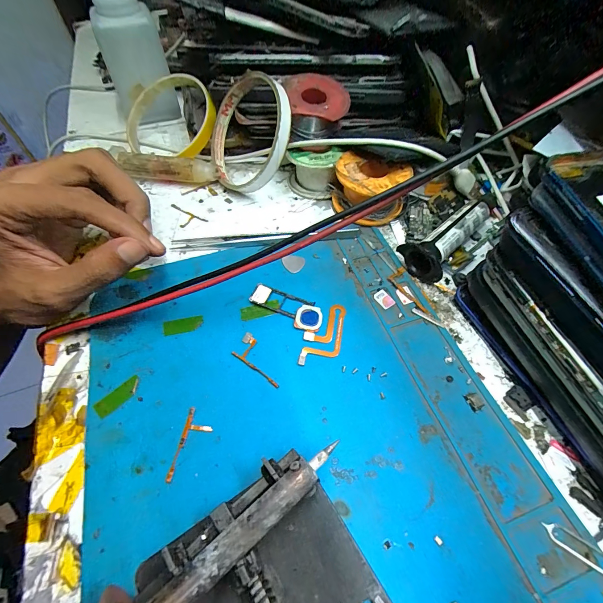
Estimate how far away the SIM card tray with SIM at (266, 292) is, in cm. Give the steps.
Opposite edges: (255, 287), (316, 312)
True size ≈ 4.1 cm
Size in the image = √((316 − 255)² + (312 − 287)²) = 66 px
Focal length ≈ 320 px
Distance from the camera = focal length × true size ÷ size in the image = 320 × 4.1 ÷ 66 = 19.9 cm
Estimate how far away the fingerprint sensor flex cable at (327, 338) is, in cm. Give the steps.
Opposite edges: (342, 306), (297, 364)
True size ≈ 4.3 cm
Size in the image = √((342 − 297)² + (364 − 306)²) = 73 px
Distance from the camera = focal length × true size ÷ size in the image = 320 × 4.3 ÷ 73 = 18.8 cm
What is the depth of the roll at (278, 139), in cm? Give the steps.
Opposite edges: (266, 73), (238, 192)
True size ≈ 9.3 cm
Size in the image = √((266 − 238)² + (192 − 73)²) = 122 px
Distance from the camera = focal length × true size ÷ size in the image = 320 × 9.3 ÷ 122 = 24.4 cm
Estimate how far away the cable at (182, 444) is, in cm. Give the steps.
Opposite edges: (194, 408), (168, 484)
True size ≈ 3.8 cm
Size in the image = √((194 − 168)² + (484 − 408)²) = 80 px
Distance from the camera = focal length × true size ÷ size in the image = 320 × 3.8 ÷ 80 = 15.2 cm
